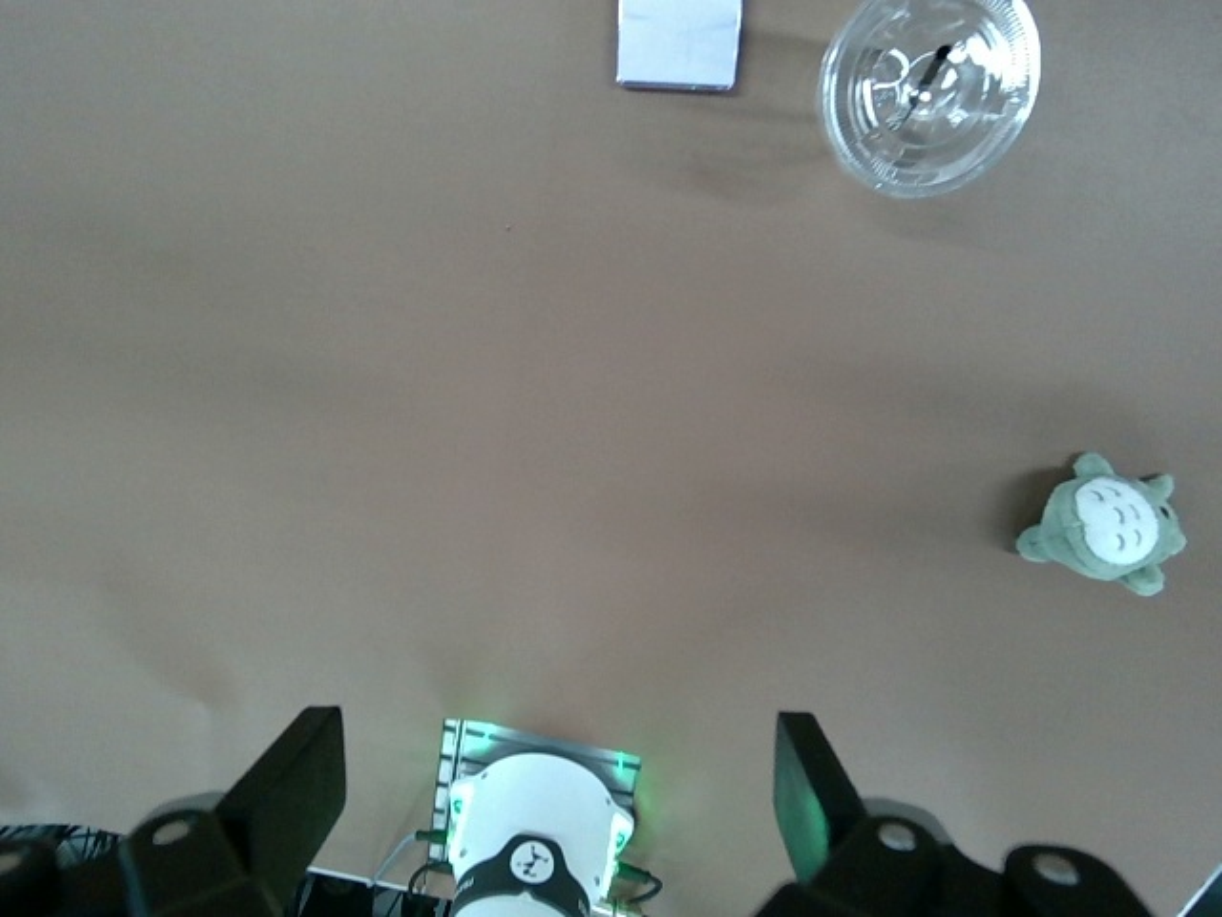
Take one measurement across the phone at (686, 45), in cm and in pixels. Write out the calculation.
True span ≈ 7.6 cm
Edges: (617, 45), (739, 45)
Apparent span = 739 - 617 = 122 px
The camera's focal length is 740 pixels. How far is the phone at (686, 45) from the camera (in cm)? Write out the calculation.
Depth = focal length · true span / apparent span = 740 · 7.6 / 122 = 46.1 cm
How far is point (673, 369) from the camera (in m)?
0.56
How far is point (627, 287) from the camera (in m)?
0.53
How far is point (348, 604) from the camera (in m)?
0.67
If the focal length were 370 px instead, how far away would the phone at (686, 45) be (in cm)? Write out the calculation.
Depth = focal length · true span / apparent span = 370 · 7.6 / 122 = 23.0 cm
